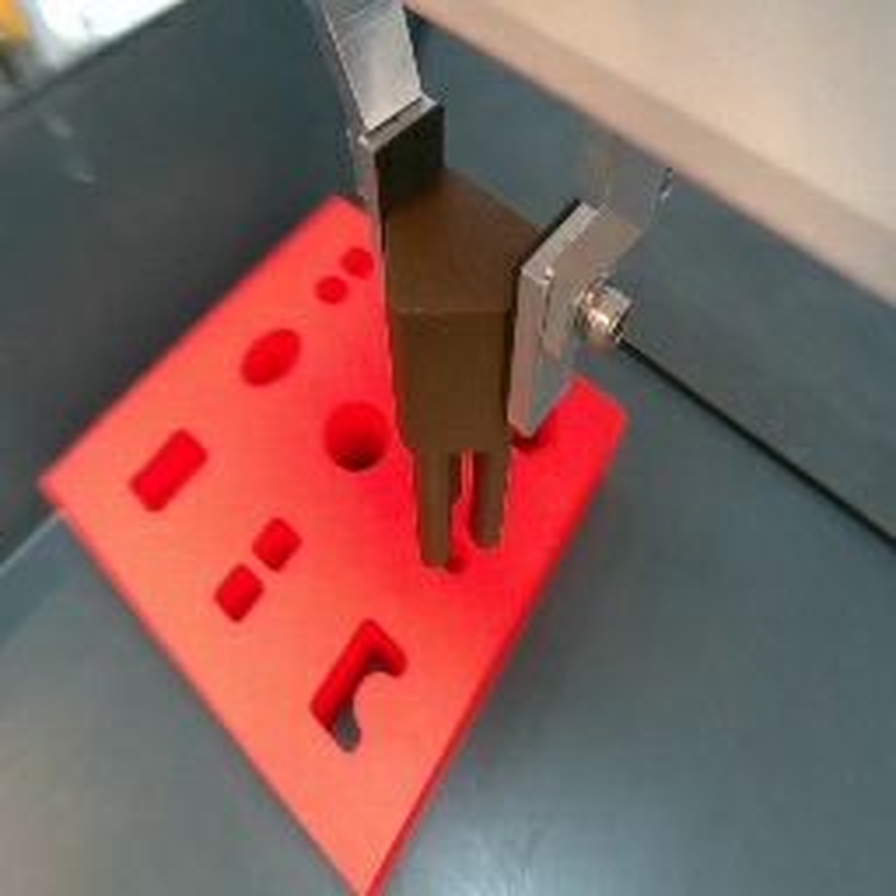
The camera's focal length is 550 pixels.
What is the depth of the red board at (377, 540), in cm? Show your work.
Physical span ≈ 22.7 cm
Opposite edges: (181, 344), (498, 661)
Apparent span = √((498 - 181)² + (661 - 344)²) = 448 px
Distance from the camera = focal length · physical span / apparent span = 550 · 22.7 / 448 = 27.9 cm
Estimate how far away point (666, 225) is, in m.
0.375
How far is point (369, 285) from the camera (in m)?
0.352
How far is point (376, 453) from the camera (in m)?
0.338
